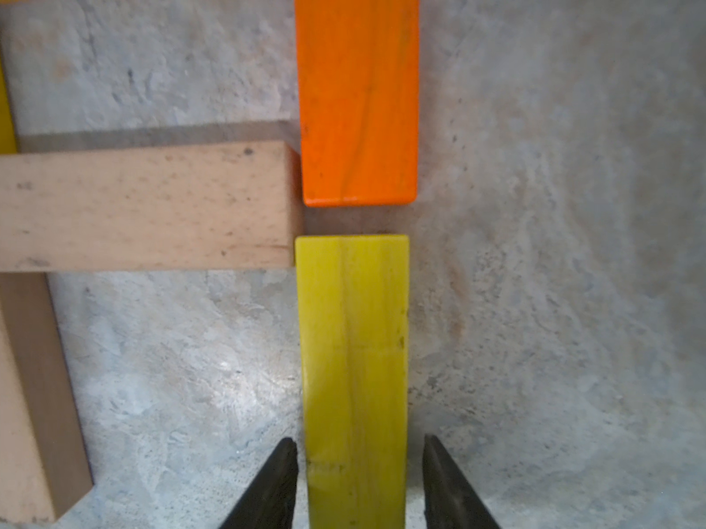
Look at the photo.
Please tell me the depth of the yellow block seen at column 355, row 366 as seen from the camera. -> 79 millimetres
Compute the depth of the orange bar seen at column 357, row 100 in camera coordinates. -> 73 millimetres
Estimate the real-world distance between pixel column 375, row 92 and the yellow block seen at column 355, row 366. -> 64 millimetres
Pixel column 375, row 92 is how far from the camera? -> 73 millimetres
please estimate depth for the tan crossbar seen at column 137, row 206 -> 81 millimetres
